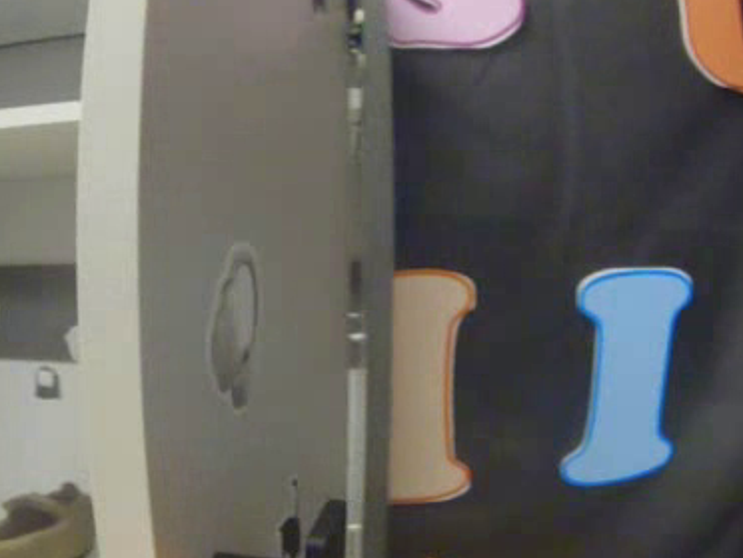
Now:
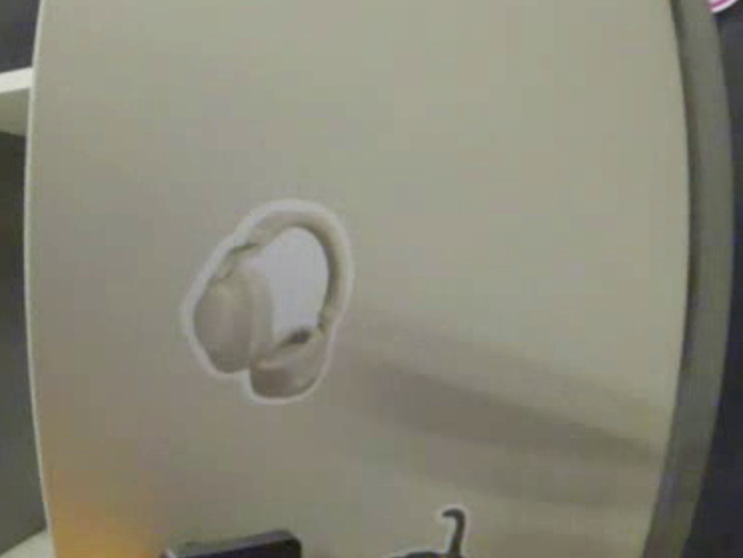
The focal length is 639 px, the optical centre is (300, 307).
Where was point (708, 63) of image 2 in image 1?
[377, 115]
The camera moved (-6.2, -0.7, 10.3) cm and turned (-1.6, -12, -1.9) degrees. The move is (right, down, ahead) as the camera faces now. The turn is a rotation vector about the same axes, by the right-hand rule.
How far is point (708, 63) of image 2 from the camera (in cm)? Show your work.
Match in image 1: (377, 115)
Lens distortion: too large to triangulate
Depth ≈ 22.2 cm
